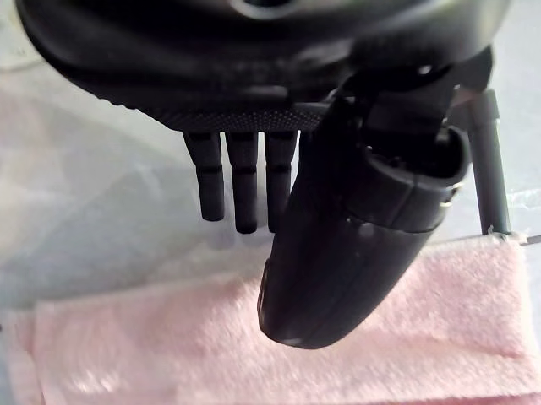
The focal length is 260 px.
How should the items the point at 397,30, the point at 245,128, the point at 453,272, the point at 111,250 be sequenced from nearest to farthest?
the point at 397,30
the point at 245,128
the point at 453,272
the point at 111,250

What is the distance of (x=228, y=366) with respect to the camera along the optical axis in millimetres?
135

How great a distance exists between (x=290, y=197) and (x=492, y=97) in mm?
156

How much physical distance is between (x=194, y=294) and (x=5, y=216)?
0.617ft

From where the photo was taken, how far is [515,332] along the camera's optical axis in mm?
132

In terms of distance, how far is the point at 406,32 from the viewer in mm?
40

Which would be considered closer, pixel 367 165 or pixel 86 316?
pixel 367 165

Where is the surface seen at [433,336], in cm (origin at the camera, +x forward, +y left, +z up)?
(13.4, -7.9, -6.5)

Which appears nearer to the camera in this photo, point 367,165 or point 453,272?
point 367,165

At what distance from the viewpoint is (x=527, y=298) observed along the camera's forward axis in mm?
135

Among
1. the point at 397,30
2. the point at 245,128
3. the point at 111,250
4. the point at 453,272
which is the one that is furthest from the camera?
the point at 111,250

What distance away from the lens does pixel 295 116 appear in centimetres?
6.3

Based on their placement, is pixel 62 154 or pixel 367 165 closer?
pixel 367 165

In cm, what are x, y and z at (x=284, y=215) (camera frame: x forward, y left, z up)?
(6.6, 0.0, -0.1)

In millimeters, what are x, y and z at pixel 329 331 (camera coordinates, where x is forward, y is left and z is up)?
(69, -12, -32)

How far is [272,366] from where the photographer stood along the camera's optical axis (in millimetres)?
135

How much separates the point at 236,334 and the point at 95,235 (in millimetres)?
146

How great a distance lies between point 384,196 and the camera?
47 millimetres

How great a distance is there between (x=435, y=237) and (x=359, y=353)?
0.371 ft

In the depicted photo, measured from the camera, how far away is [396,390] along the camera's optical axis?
0.13 m

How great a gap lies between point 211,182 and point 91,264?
0.13 meters

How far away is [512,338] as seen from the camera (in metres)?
0.13

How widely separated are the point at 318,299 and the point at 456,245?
0.11 m
